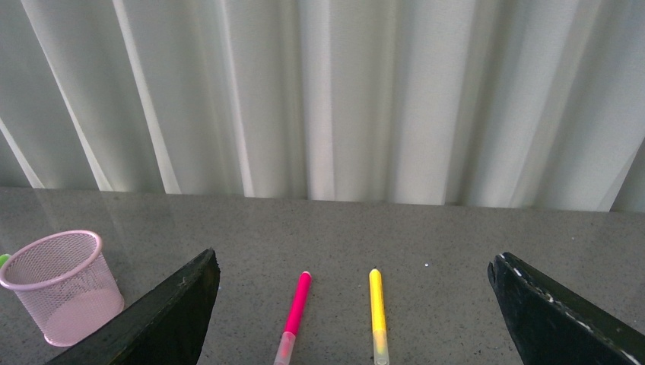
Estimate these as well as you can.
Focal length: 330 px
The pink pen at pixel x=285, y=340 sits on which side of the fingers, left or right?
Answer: left
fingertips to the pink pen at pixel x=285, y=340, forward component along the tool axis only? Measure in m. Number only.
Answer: 0.150
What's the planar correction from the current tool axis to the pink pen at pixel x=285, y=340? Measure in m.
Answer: 0.050 to the left / 0.253 down
